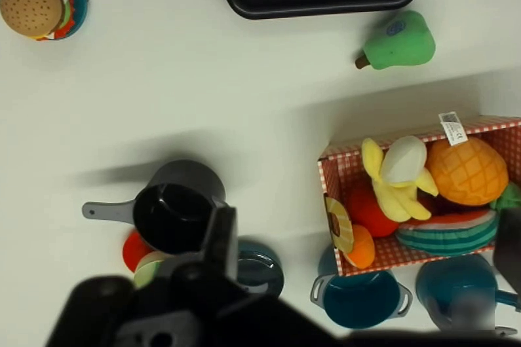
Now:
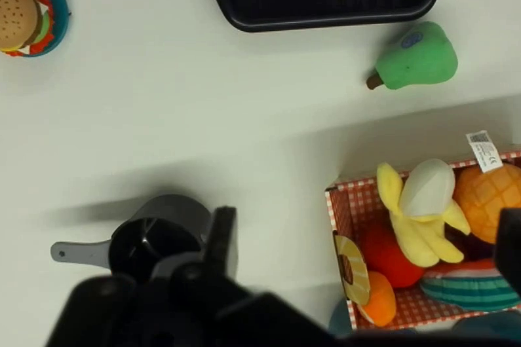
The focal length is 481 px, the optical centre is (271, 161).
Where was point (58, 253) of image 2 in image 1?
[88, 211]
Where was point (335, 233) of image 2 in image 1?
[325, 195]
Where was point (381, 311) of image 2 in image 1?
[362, 257]
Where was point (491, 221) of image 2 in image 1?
[455, 187]
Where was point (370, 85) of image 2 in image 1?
[358, 65]
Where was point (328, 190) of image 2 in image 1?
[320, 160]
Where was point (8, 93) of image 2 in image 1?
[35, 71]
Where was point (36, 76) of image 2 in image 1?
[59, 56]
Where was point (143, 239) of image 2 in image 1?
[160, 199]
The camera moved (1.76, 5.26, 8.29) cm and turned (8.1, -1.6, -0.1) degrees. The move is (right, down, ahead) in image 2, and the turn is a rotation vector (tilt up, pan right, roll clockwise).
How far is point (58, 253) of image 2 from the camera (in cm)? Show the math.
In image 1: (88, 211)
Lens distortion: small
With the camera's turn undone = (88, 211) rotated by (-8.1, 1.6, 0.1) degrees = (99, 280)
Shift in x = 99 - 58 = 41 px
Pixels from centre = 99 - 271 = -172 px
Depth = (focal length * move right - pixels from centre * move ahead) / shift = (481 * 1.76 - (-172) * 8.29) / 41 = (846.56 - (-1425.88)) / 41 = 2272.44 / 41 = 55.4 cm
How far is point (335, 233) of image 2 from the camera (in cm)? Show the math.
In image 1: (325, 195)
Lens distortion: small
With the camera's turn undone = (325, 195) rotated by (-8.1, 1.6, 0.1) degrees = (340, 265)
Shift in y = 265 - 233 = 32 px
Pixels from centre = 265 - 161 = 104 px
Depth = (focal length * move down - pixels from centre * move ahead) / shift = (481 * 5.26 - 104 * 8.29) / 32 = (2530.06 - 862.16) / 32 = 1667.9 / 32 = 52.1 cm
